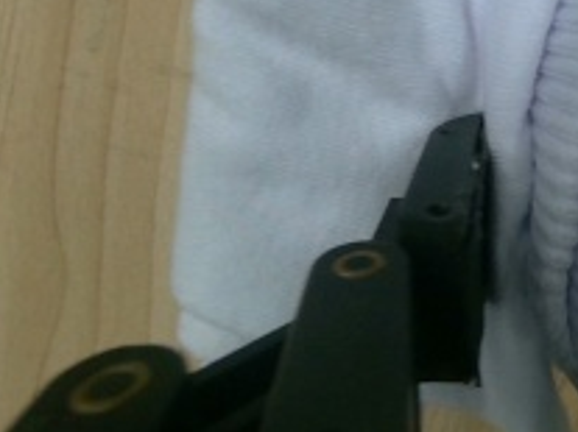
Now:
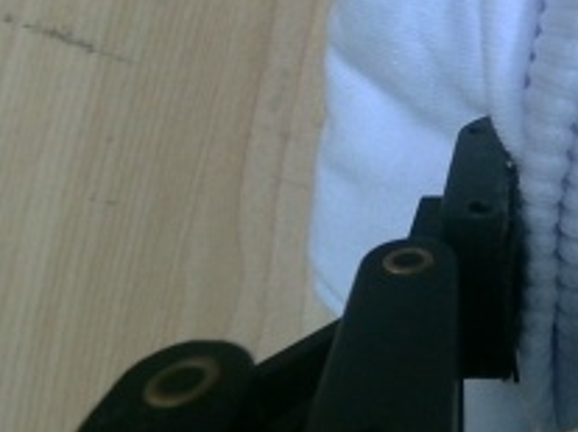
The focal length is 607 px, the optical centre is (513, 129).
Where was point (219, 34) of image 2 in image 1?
out of view
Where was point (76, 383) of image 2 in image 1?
out of view
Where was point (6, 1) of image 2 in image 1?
out of view
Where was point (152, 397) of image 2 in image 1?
on the gripper
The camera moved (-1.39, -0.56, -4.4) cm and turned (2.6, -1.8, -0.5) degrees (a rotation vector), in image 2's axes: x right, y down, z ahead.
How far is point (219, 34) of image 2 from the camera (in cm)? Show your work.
In image 1: out of view, so can't triangulate
Depth: about 16.9 cm
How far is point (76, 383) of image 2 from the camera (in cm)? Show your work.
In image 1: out of view, so can't triangulate
Depth: about 18.2 cm
